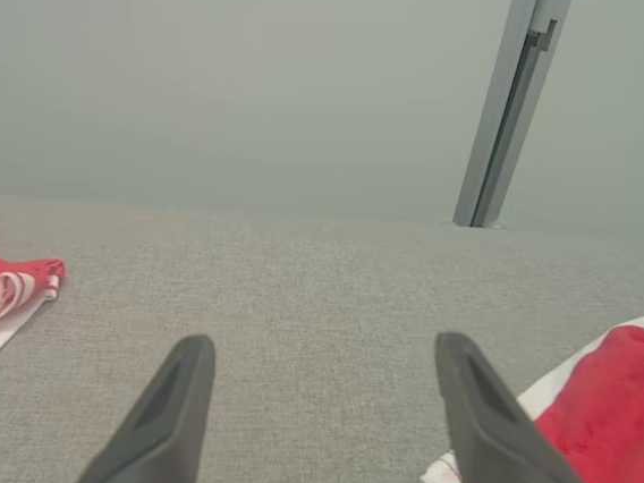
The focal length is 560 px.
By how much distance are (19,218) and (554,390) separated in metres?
0.355

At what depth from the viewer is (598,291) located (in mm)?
375

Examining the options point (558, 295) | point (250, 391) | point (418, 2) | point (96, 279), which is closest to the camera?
point (250, 391)

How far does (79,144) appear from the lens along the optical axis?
63.6 cm

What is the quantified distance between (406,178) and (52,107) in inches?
15.89

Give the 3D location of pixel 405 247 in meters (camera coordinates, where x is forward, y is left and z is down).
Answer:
(0.406, -0.060, 0.005)

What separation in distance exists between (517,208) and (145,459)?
723 mm

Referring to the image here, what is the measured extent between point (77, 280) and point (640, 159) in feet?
2.237

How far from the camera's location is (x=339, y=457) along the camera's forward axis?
0.227 m

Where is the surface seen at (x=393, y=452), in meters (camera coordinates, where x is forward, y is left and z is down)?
(0.231, -0.030, 0.088)

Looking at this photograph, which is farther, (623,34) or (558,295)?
(623,34)

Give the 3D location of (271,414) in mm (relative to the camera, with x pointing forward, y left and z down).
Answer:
(243, 21, 75)

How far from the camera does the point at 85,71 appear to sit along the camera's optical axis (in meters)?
0.600

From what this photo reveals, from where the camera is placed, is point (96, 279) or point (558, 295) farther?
point (558, 295)

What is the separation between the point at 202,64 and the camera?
0.607m

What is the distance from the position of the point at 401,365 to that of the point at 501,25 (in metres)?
0.474

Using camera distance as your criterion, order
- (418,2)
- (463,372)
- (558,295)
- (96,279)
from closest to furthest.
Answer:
(463,372) < (96,279) < (558,295) < (418,2)

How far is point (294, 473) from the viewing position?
218 millimetres

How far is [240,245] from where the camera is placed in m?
0.383

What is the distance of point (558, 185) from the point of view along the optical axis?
2.384 ft

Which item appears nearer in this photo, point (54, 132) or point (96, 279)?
point (96, 279)

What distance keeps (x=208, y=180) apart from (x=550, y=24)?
42.3 centimetres

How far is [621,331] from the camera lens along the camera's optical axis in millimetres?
272
